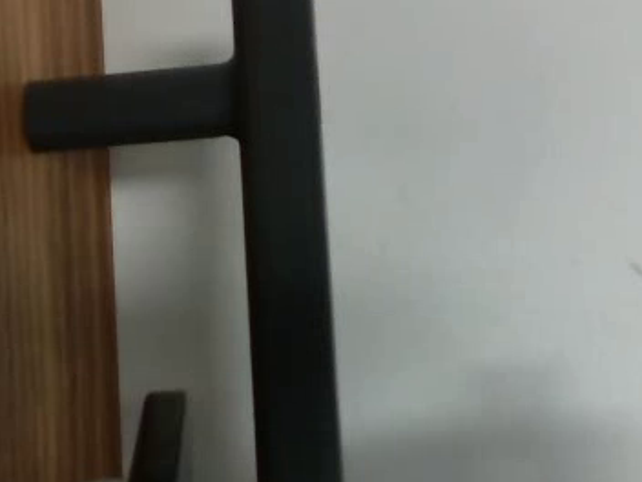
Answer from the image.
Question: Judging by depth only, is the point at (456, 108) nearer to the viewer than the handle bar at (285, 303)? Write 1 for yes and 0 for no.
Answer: 0

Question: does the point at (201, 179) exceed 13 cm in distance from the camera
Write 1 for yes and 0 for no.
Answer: 1

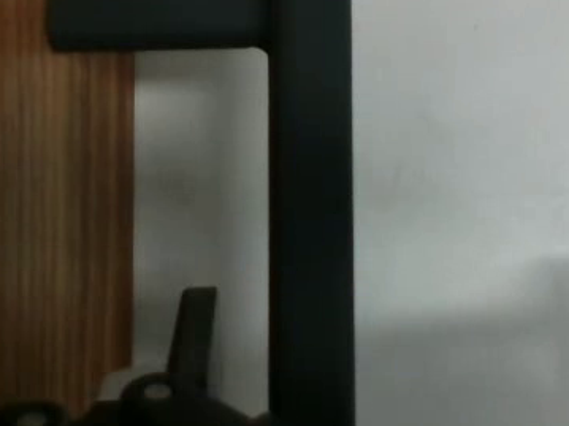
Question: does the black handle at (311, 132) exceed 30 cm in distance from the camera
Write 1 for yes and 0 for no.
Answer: 0

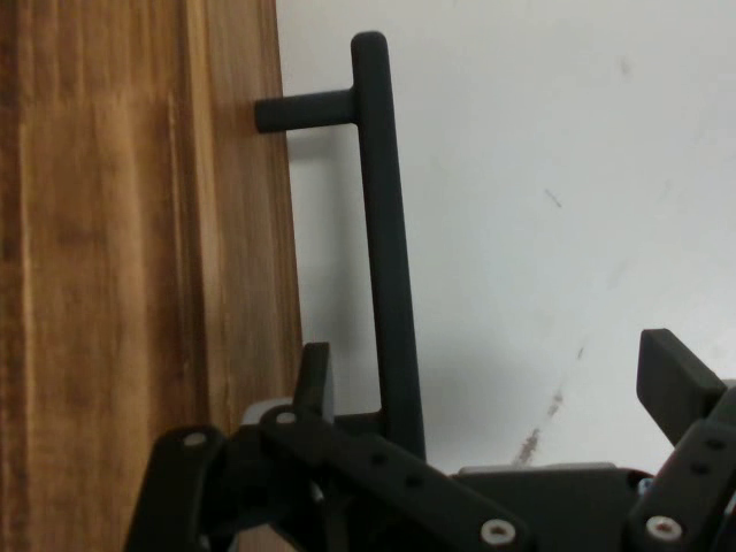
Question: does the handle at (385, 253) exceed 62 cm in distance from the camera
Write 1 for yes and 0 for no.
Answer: 0

